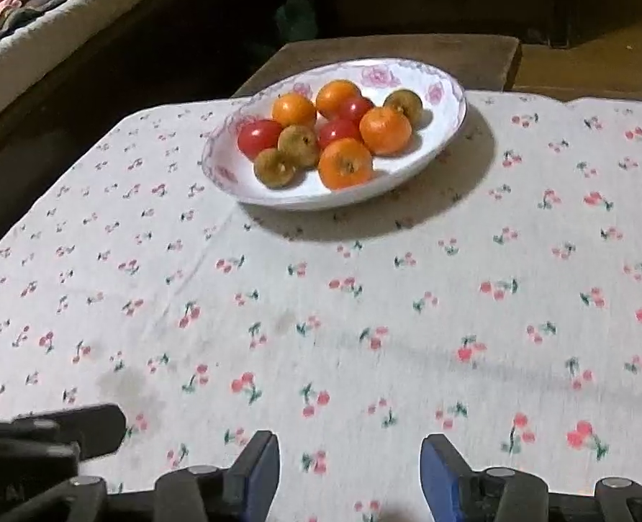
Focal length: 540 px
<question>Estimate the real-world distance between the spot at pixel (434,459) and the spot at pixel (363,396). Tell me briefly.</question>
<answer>About 0.124 m.</answer>
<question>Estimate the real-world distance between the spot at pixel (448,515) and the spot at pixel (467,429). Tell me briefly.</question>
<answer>About 0.124 m.</answer>
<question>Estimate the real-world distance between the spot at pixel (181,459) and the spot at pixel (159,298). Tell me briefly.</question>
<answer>About 0.117 m.</answer>
